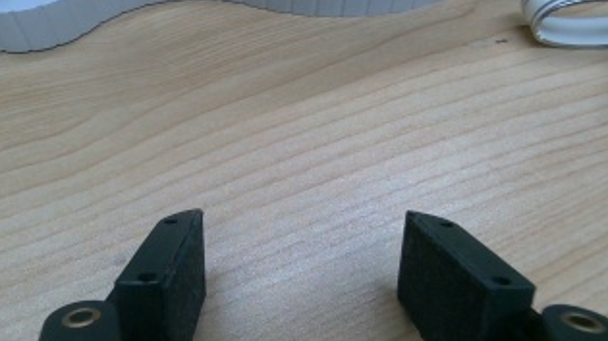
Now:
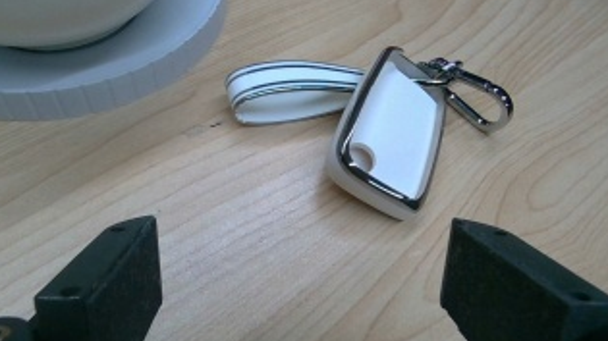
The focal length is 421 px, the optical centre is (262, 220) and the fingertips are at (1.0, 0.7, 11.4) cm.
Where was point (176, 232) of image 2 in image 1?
[471, 135]
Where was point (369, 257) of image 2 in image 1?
out of view
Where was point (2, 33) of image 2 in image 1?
out of view
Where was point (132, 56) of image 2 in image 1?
out of view
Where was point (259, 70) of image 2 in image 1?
out of view
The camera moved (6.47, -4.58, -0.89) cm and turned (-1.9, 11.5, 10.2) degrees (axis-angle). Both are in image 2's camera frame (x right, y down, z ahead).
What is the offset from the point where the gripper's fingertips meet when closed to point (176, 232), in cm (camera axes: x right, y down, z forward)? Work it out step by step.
Match in image 1: (471, 135)
Lens distortion: small
Corrected for the turn = (471, 135) rotated by (1.9, -11.5, -10.2) degrees = (358, 101)
Shift in x = 358 - 176 = 182 px
Pixels from centre = 358 - 262 = 96 px
Depth = (focal length × move right - pixels from centre × move ahead) / shift = (421 × 6.47 - 96 × (-0.89)) / 182 = (2723.87 - (-85.44)) / 182 = 2809.31 / 182 = 15.4 cm
Right of the camera = (x - centre x) × depth / focal length = (176 - 262) × 15.4 / 421 = -3.1 cm
Down from the camera = (y - centre y) × depth / focal length = (232 - 220) × 15.4 / 421 = 0.4 cm
Offset = (right, down, depth) - fingertips = (-3.1, 0.4, 15.4) - (1.0, 0.7, 11.4) = (-4.1, -0.3, 4.0) cm
Would the fingertips close on that exact spot? no
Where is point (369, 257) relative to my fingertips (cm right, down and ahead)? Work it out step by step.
Match in image 1: out of view, so can't triangulate
Estimated depth ≈ 15.4 cm
Right of the camera = (x - centre x) × depth / focal length = (369 - 262) × 15.4 / 421 = 3.9 cm
Down from the camera = (y - centre y) × depth / focal length = (257 - 220) × 15.4 / 421 = 1.4 cm
Offset = (right, down, depth) - fingertips = (3.9, 1.4, 15.4) - (1.0, 0.7, 11.4) = (2.9, 0.7, 4.0) cm
Would the fingertips close on that exact spot? no
